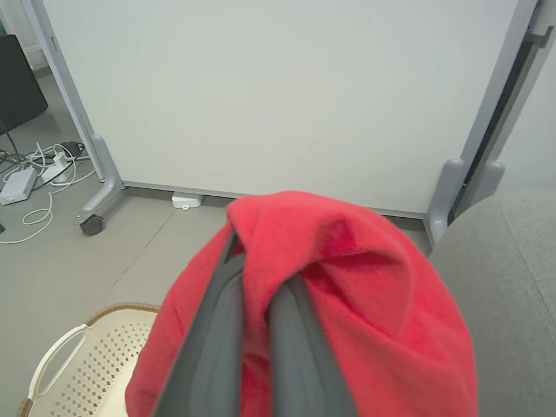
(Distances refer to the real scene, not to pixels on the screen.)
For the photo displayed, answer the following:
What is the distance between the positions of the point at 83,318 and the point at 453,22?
94.3 cm

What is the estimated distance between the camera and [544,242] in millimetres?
302

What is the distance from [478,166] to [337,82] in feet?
1.195

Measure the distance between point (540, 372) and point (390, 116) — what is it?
50.2cm

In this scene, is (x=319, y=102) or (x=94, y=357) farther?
(x=319, y=102)

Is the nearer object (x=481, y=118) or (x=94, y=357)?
(x=94, y=357)

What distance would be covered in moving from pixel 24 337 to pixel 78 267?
7.85 inches

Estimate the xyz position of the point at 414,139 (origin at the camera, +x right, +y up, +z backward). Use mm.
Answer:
(294, 151, -626)

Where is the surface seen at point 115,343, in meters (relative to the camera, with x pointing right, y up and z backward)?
(-0.291, -0.241, -0.479)

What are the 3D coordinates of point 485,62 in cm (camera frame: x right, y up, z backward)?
(37.3, 26.3, -51.2)

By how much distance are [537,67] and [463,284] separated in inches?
17.29

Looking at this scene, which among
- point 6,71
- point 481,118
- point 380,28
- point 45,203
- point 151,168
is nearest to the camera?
point 380,28

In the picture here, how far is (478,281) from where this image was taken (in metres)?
0.328

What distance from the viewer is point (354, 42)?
0.533m

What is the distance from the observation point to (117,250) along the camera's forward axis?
2.506ft

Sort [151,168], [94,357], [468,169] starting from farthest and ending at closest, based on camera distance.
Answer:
[151,168] > [468,169] > [94,357]

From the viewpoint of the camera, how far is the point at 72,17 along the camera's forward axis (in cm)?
59.5

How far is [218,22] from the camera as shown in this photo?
0.553 m

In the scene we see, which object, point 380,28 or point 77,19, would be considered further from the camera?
point 77,19

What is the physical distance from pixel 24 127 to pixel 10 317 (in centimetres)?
155.9

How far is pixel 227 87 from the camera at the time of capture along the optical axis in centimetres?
63.2

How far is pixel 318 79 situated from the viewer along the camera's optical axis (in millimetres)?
587

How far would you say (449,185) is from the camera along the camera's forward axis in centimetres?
67.3
